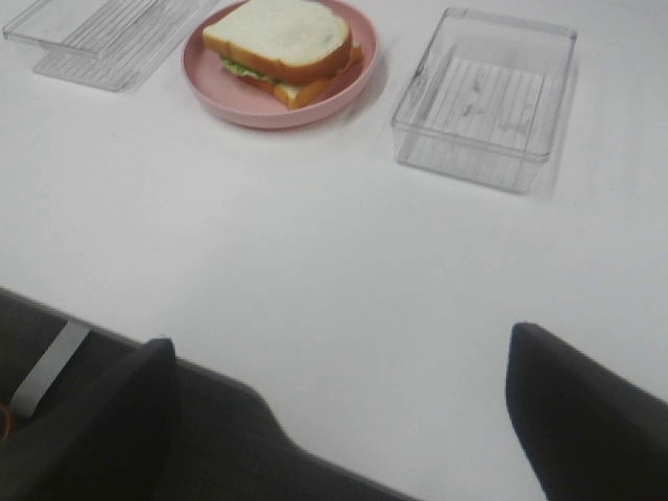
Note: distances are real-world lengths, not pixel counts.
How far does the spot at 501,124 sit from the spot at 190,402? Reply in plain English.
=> 14.7 inches or so.
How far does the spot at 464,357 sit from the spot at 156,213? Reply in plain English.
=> 11.1 inches or so.
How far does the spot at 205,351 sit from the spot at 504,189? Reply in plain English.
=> 11.2 inches or so.
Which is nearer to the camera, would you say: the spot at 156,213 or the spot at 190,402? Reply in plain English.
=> The spot at 190,402.
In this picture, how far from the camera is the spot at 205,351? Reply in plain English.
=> Around 14.9 inches.
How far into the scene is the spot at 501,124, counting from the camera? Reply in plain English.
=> Looks like 20.1 inches.
